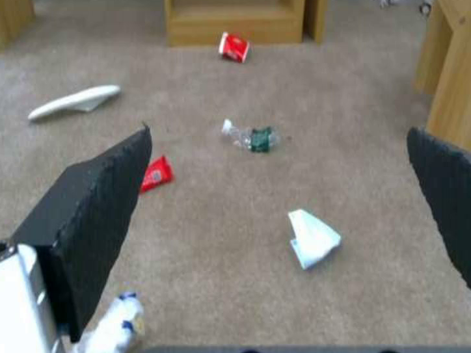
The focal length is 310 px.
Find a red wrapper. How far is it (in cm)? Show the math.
Pixel: (233, 47)
Edges: (221, 43), (247, 52)
Size in pixels = √((247 - 221)² + (52 - 43)²) = 28 px
Physical size ≈ 10.9 cm
Distance = focal length · physical size / size in pixels = 310 · 10.9 / 28 = 120.7 cm
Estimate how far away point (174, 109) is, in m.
1.01
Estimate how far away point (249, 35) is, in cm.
136.6
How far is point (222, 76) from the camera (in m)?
1.17
